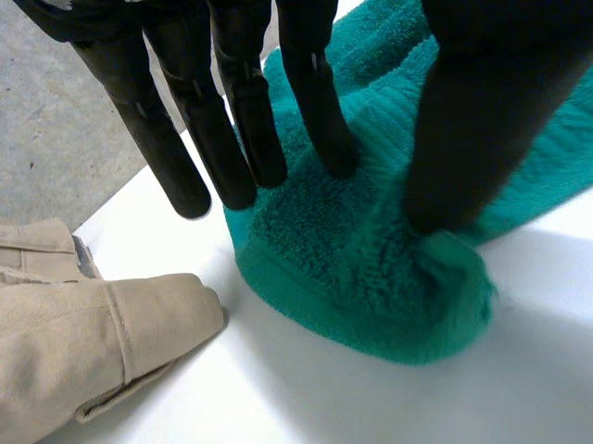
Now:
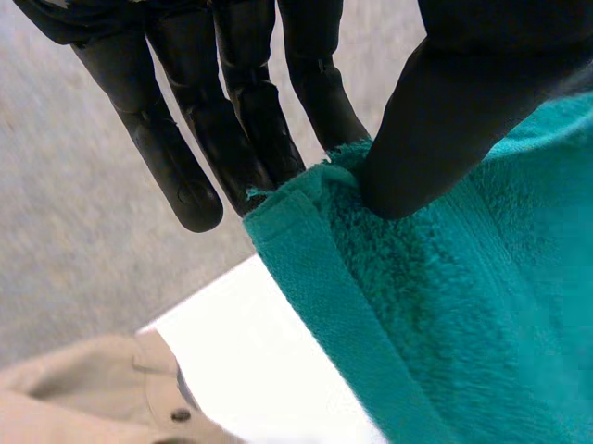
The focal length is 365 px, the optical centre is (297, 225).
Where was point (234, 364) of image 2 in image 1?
[148, 222]
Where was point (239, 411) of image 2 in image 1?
[145, 262]
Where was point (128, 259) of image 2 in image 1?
[16, 155]
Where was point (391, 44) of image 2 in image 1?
out of view
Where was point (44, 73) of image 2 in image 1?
out of view
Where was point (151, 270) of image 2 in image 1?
[54, 165]
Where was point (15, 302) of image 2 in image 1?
out of view
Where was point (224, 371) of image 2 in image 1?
[136, 233]
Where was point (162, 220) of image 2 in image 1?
[46, 97]
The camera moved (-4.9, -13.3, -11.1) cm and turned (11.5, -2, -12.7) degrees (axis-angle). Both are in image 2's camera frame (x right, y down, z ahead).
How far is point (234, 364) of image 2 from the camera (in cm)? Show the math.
Match in image 1: (148, 222)
Lens distortion: small
With the camera's turn undone = (148, 222) rotated by (-11.5, 2, 12.7) degrees = (157, 264)
Parallax in y = 264 − 364 = -100 px
Pixels from centre = 264 − 225 = 39 px
Depth = (focal length × move down − pixels from centre × move ahead) / parallax = (365 × (-13.3) − 39 × (-11.1)) / (-100) = (-4854.5 − (-432.9)) / (-100) = -4421.6 / (-100) = 44.2 cm
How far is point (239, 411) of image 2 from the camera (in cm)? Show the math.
Match in image 1: (145, 262)
Lens distortion: small
With the camera's turn undone = (145, 262) rotated by (-11.5, 2, 12.7) degrees = (142, 303)
Parallax in y = 303 − 411 = -108 px
Pixels from centre = 303 − 225 = 78 px
Depth = (focal length × move down − pixels from centre × move ahead) / parallax = (365 × (-13.3) − 78 × (-11.1)) / (-108) = (-4854.5 − (-865.8)) / (-108) = -3988.7 / (-108) = 36.9 cm
